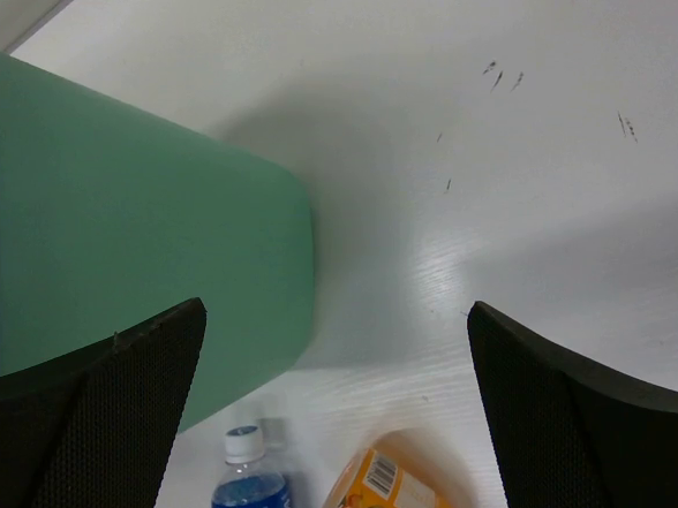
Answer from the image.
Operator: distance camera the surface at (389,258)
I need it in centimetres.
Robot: 35.0 cm
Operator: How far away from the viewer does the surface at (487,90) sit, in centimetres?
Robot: 31.8 cm
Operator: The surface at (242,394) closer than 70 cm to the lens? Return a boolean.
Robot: true
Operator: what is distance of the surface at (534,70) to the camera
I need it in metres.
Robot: 0.304 m
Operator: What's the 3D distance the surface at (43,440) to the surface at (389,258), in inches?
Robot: 11.4 in
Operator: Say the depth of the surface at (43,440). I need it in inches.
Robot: 3.0 in
